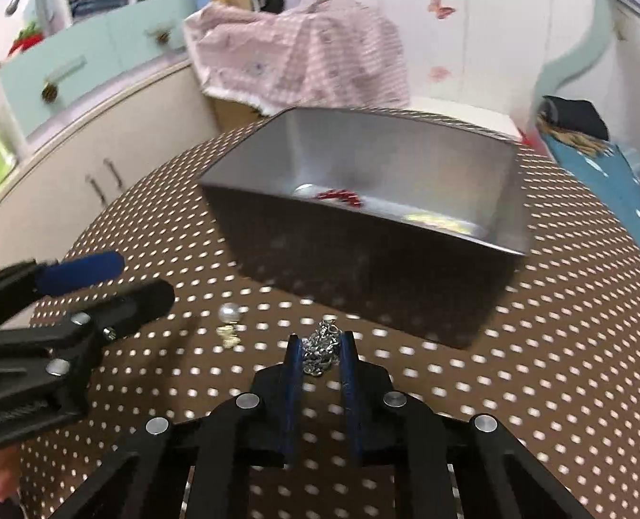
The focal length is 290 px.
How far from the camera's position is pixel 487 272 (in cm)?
8.7

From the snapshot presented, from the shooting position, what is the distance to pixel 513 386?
0.367 feet

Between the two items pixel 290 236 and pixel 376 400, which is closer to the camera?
pixel 376 400

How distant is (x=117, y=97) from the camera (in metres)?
0.59

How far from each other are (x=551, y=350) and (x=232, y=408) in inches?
6.27

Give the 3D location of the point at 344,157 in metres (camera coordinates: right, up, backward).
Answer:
(0.016, 0.070, -0.193)

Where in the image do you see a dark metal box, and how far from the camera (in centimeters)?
(371, 263), 11.3 centimeters

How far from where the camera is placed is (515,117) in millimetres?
1127

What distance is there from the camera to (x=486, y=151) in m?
0.14

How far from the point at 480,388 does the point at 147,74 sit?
1132mm

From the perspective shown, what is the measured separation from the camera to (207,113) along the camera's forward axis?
917 millimetres

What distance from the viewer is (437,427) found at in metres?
0.06

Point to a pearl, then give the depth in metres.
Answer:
[229, 312], 0.153 metres

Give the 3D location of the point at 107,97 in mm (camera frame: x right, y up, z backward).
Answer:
(-648, 514, -627)

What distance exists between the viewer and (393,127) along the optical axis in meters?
0.16

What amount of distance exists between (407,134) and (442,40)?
139.7 centimetres

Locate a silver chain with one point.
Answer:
[320, 353]

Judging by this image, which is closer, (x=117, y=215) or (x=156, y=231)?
(x=156, y=231)

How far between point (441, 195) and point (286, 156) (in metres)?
0.11

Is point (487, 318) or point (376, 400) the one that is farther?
point (487, 318)
